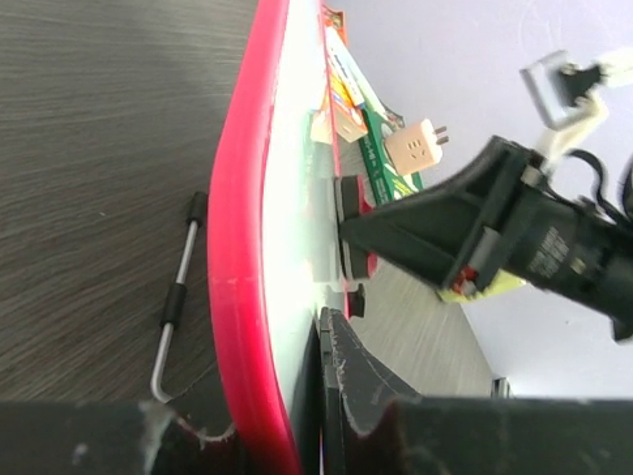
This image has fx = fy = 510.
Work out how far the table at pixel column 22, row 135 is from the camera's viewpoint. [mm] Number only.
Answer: 248
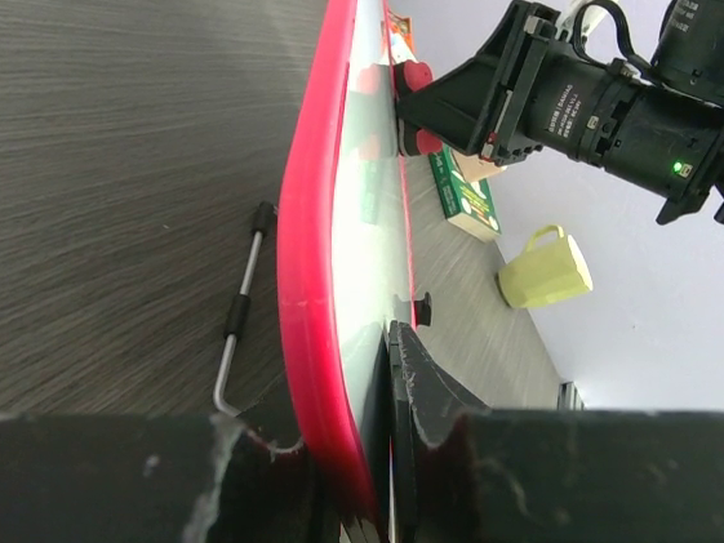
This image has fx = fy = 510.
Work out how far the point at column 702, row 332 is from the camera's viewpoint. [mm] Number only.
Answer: 746
